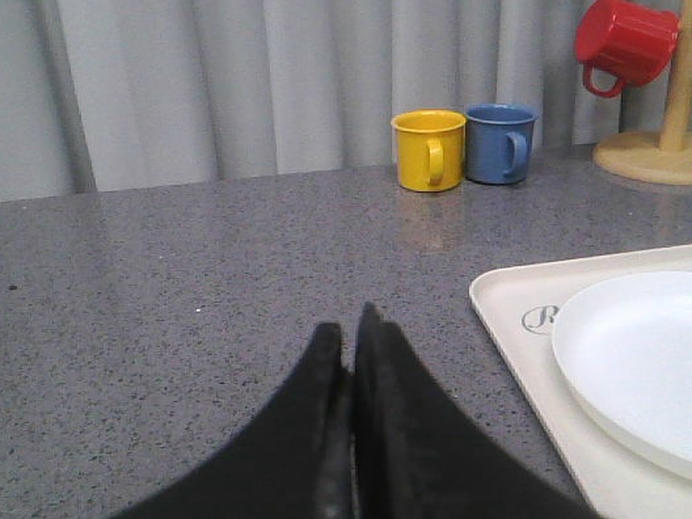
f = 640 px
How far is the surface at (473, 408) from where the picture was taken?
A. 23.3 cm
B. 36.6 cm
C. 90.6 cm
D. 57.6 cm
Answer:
B
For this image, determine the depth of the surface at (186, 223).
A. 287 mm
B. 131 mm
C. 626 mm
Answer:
C
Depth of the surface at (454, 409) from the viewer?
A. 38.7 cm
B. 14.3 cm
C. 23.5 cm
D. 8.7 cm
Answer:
D
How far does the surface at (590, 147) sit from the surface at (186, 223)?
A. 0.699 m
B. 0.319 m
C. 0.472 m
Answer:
C
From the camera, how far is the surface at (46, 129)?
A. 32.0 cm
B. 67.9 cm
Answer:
B
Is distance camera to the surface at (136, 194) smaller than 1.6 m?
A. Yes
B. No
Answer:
A
